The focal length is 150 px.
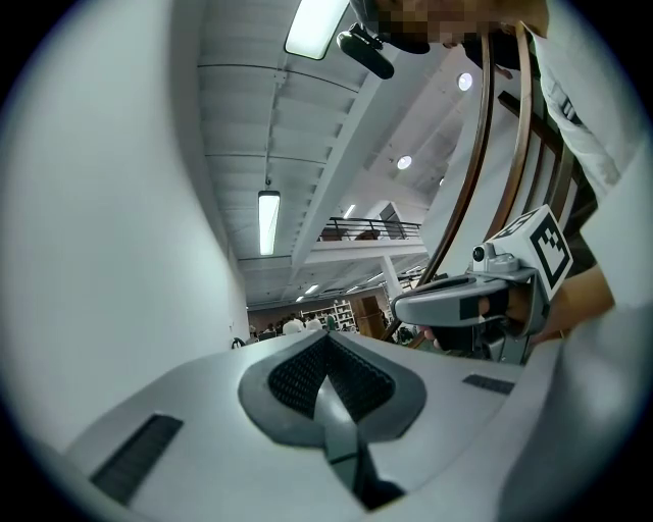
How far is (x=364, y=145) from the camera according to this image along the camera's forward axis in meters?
1.088

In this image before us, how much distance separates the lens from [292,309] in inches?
218.33

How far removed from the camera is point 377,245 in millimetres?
4229

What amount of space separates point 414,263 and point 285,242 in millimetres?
4649

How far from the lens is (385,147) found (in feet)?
10.385

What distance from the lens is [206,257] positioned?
1148 mm

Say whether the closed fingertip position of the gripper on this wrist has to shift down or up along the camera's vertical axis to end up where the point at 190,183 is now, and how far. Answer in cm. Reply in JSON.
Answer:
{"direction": "up", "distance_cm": 55.8}

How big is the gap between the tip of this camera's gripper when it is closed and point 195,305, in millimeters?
1152

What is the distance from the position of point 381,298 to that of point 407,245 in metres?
2.084

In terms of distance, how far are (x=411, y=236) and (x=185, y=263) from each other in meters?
6.149

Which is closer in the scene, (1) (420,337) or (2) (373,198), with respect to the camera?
(1) (420,337)

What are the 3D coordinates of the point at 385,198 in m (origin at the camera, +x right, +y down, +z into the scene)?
(1.946, -1.936, 4.610)

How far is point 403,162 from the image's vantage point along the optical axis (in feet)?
11.857

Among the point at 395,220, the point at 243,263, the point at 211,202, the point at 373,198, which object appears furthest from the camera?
the point at 395,220

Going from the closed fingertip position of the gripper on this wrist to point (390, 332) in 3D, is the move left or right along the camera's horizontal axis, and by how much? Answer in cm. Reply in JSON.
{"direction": "right", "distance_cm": 46.3}

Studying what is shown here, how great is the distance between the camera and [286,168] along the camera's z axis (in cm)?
137.9

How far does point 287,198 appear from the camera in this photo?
5.820 ft

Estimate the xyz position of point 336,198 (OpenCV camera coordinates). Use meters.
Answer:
(0.127, -0.672, 1.659)

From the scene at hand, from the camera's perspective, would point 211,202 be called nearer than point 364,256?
Yes

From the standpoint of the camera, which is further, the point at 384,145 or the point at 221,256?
the point at 384,145

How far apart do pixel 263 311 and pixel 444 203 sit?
19.446 ft

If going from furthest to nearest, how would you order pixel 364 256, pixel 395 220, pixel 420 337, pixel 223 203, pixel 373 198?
pixel 395 220 → pixel 373 198 → pixel 364 256 → pixel 223 203 → pixel 420 337

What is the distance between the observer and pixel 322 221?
2.053m

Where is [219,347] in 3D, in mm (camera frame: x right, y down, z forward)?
(-952, 812, 1125)

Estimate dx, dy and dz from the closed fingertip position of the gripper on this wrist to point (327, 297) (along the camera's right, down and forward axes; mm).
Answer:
(72, 1425, 5582)

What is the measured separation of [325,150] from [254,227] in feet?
4.833

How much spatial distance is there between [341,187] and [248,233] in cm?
158.8
